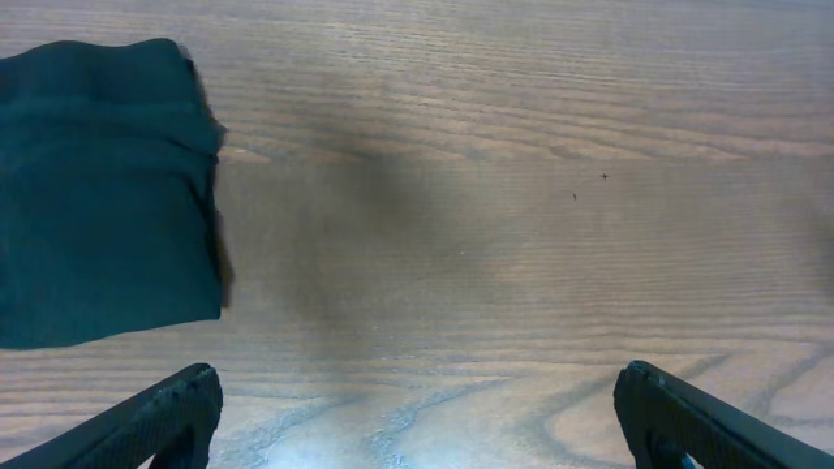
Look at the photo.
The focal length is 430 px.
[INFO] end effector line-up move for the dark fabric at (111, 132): left 20.9 centimeters, up 1.0 centimeters
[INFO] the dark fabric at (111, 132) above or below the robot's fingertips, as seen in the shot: above
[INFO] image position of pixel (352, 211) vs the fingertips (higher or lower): higher
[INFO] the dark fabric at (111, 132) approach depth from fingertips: 21.3 centimeters
